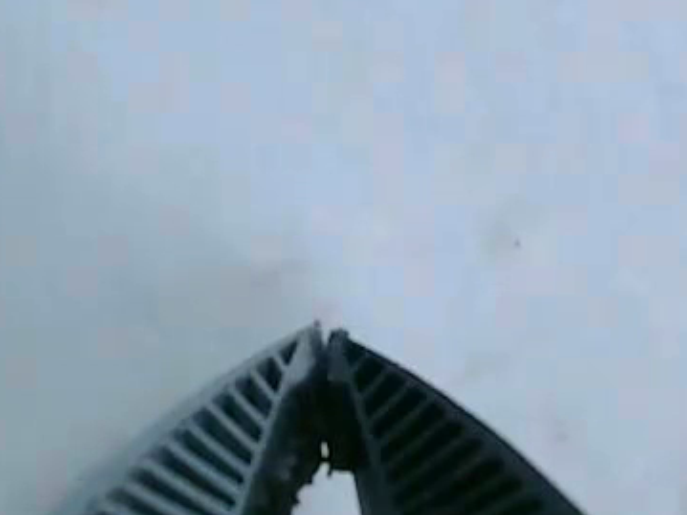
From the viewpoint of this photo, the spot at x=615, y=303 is 0.137 meters away.
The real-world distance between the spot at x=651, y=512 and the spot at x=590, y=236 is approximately 0.043 meters.
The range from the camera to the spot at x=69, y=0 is 0.144 meters.
